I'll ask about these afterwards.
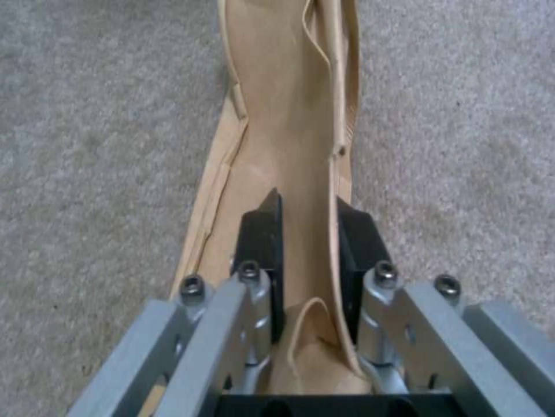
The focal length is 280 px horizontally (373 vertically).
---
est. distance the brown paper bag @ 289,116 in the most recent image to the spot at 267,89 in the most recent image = 2.1 cm
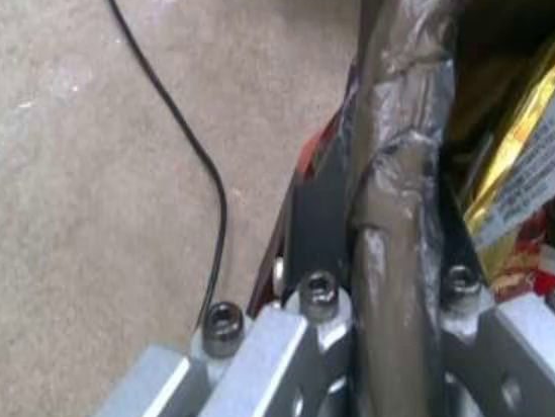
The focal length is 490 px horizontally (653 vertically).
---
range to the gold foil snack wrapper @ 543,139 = 19.6 cm
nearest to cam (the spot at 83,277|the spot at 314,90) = the spot at 83,277
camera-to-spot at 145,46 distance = 54.0 cm
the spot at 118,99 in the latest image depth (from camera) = 50.5 cm
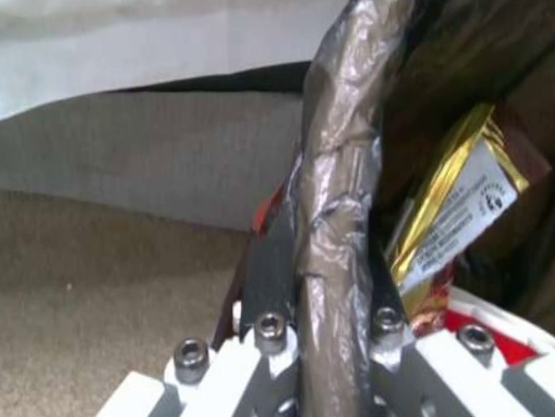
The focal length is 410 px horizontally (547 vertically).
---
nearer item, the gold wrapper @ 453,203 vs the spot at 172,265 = the gold wrapper @ 453,203
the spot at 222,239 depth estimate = 50.1 cm
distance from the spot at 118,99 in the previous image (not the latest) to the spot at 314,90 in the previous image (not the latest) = 20.3 cm
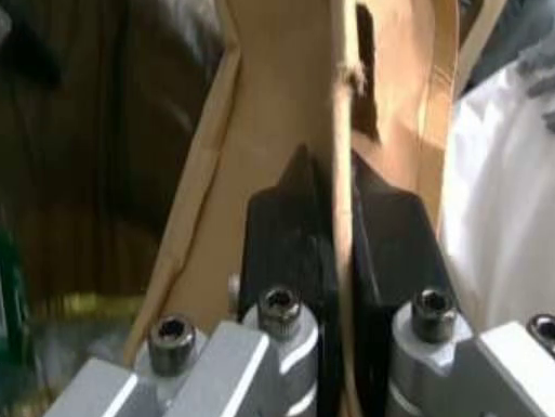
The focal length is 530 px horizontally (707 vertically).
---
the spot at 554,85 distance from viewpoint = 48.0 cm
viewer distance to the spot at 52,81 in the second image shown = 50.7 cm
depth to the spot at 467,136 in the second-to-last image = 20.0 cm
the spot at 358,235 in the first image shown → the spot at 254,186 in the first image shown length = 7.2 cm
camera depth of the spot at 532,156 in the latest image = 46.9 cm
